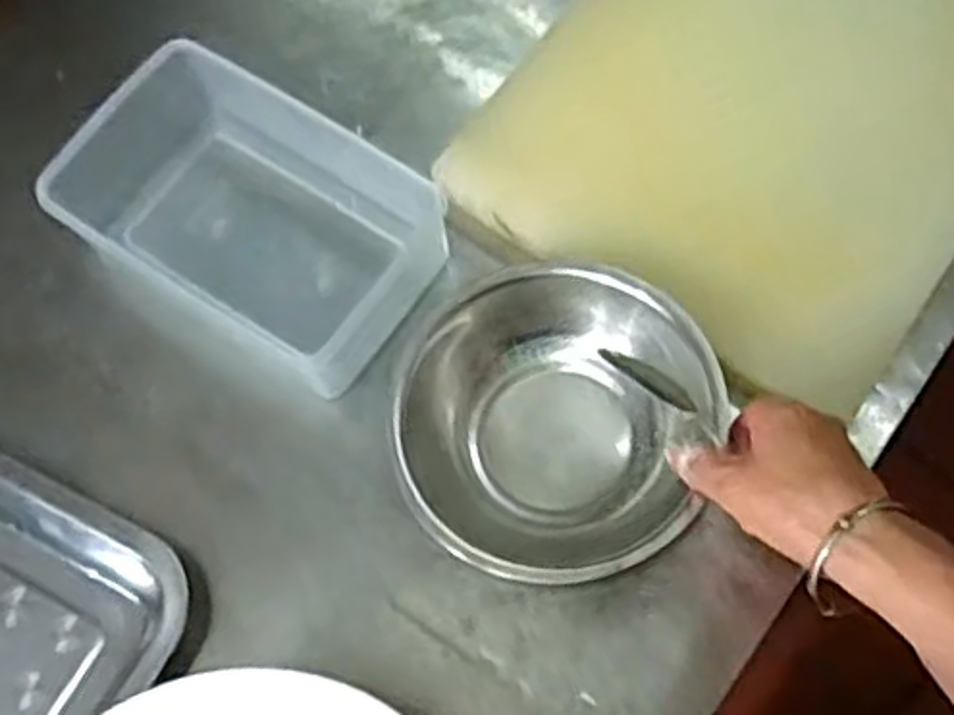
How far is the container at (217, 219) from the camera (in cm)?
59.8
